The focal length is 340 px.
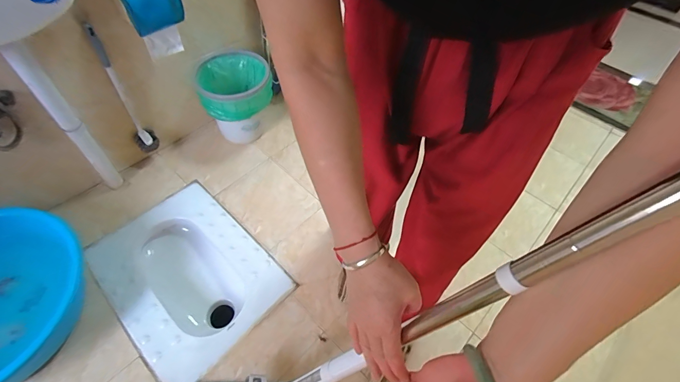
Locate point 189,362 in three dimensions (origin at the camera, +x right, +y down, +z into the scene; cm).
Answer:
(-39.7, 44.8, 87.2)

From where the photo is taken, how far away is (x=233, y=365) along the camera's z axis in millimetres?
878

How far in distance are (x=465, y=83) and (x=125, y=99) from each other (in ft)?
3.38

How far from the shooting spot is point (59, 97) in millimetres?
859

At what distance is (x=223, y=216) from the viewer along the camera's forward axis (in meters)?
1.13

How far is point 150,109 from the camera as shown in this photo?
1107 millimetres

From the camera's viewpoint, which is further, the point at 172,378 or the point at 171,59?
the point at 171,59

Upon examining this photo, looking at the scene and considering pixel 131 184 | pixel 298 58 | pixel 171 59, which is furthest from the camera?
pixel 131 184

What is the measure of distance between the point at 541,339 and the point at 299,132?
28.1cm

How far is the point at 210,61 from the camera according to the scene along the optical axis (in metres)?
1.16

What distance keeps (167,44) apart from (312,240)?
2.371 ft

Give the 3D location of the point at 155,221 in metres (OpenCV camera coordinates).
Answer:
(-0.614, 0.101, 1.093)

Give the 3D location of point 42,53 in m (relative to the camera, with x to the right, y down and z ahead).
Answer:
(-0.705, -0.325, 0.758)

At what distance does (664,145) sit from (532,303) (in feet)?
0.46

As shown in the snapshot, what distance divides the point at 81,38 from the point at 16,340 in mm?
784

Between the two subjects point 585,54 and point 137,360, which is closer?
point 585,54

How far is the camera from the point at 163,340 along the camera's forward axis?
897 mm

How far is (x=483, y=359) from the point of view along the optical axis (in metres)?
0.30

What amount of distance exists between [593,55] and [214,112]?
1041 mm

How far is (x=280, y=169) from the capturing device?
1246mm

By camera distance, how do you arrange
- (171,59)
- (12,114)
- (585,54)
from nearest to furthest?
(585,54), (12,114), (171,59)

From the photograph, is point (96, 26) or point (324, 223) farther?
point (324, 223)

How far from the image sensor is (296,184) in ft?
4.00
